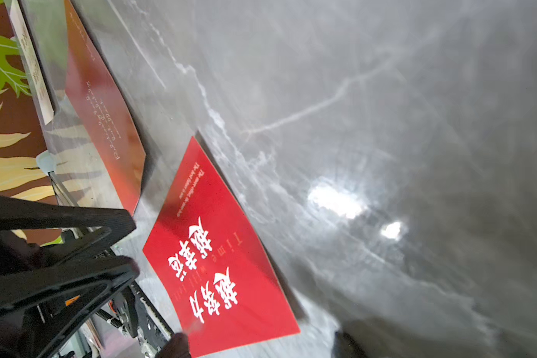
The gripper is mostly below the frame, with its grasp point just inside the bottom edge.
The red card @ 203,251, relative to the gripper: left side or right side?
Answer: left
Give the depth of the red card @ 203,251 relative to the camera. Report lengths in millimeters. Roughly is fine. Number only.
Answer: 150
